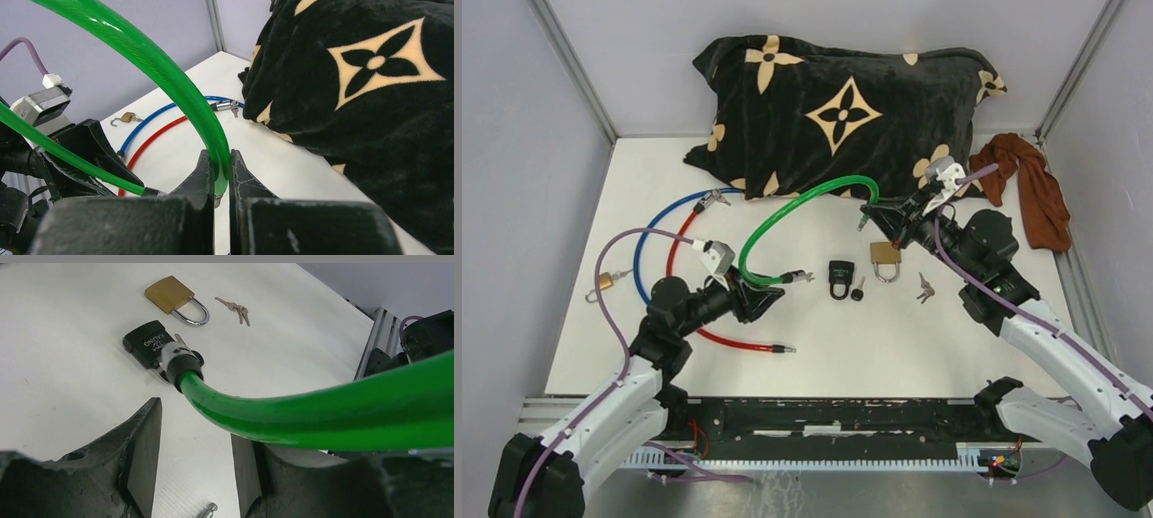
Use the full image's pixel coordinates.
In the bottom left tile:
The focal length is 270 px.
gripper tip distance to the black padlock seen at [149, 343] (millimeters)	202
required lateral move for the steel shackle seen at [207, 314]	right
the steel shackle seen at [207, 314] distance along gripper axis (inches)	10.2
